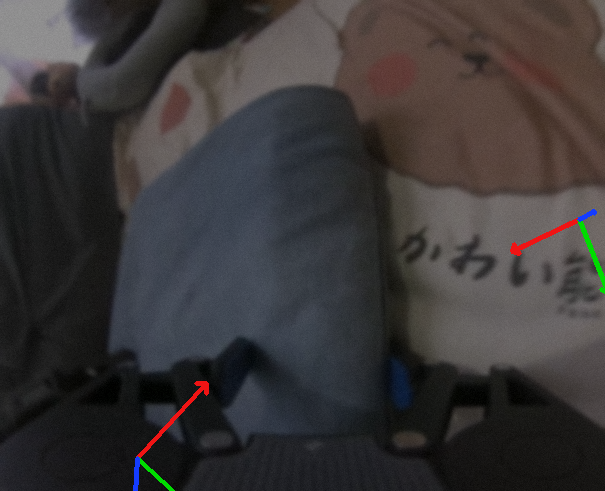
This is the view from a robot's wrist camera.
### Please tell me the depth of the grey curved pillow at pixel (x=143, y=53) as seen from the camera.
about 0.379 m

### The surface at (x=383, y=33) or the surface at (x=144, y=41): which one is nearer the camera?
the surface at (x=383, y=33)

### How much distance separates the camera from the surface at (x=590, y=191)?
about 0.087 m

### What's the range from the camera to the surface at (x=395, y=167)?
about 0.160 m

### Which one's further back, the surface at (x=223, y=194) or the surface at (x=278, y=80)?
the surface at (x=278, y=80)

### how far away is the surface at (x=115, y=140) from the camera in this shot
about 0.491 m

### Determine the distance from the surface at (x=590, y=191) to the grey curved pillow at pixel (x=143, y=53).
about 0.523 m

